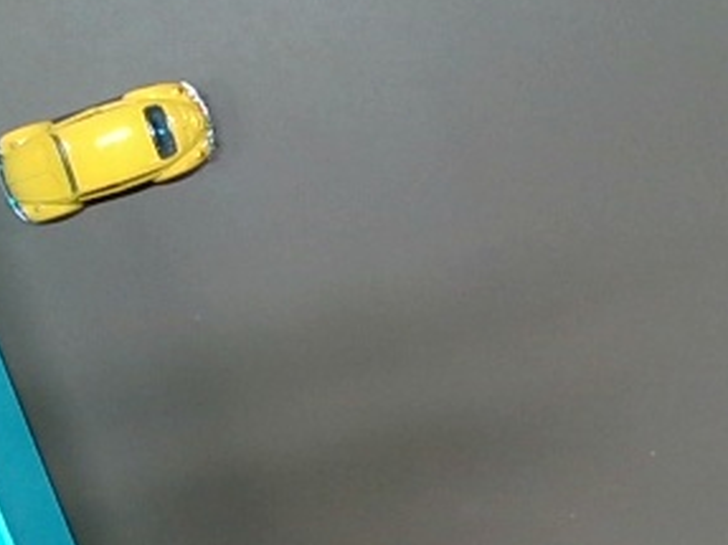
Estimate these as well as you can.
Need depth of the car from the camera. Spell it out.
forty-eight centimetres
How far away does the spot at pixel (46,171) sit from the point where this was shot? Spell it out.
forty-eight centimetres
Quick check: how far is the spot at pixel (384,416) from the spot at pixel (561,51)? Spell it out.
twenty-one centimetres
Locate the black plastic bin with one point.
no black plastic bin in this image
